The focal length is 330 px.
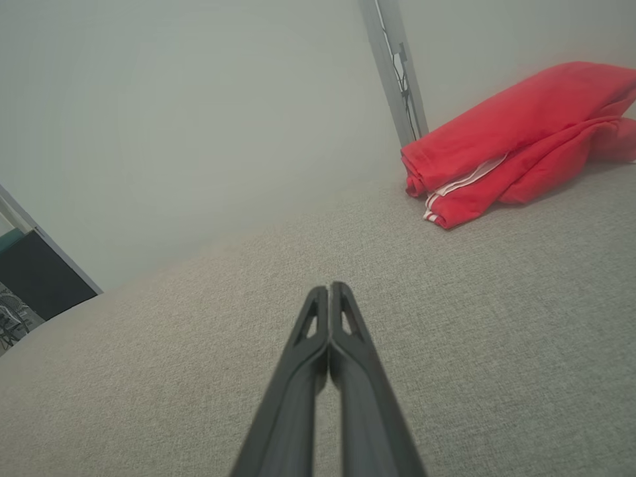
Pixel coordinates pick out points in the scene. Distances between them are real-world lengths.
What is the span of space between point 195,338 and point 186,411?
0.090 meters

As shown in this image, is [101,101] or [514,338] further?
[101,101]

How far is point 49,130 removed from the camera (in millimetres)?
787

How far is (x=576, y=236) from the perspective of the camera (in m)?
0.240

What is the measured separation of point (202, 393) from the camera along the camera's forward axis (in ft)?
0.898

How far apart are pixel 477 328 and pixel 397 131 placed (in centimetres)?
65.2

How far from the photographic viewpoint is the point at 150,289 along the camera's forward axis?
545 millimetres

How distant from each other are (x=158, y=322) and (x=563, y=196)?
0.469 meters

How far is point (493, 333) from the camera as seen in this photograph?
204mm

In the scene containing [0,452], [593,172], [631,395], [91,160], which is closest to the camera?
[631,395]

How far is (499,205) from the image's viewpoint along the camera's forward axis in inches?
11.99

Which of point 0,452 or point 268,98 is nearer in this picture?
point 0,452

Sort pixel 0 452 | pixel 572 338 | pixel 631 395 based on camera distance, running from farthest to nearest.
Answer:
pixel 0 452 > pixel 572 338 > pixel 631 395

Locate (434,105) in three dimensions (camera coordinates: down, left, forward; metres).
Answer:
(-0.302, -0.264, 0.759)

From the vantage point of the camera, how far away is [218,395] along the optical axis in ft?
0.865

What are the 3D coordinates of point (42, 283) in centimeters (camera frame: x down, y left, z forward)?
(19.9, 121.4, 142.6)

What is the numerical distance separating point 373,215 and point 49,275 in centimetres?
170.4

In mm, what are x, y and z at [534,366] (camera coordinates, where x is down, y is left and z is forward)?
(74, -126, 180)

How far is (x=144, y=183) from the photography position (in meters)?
0.843

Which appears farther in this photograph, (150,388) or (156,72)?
(156,72)

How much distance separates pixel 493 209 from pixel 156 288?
0.502m

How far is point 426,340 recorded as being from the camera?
219mm

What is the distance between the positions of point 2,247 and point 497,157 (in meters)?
1.782
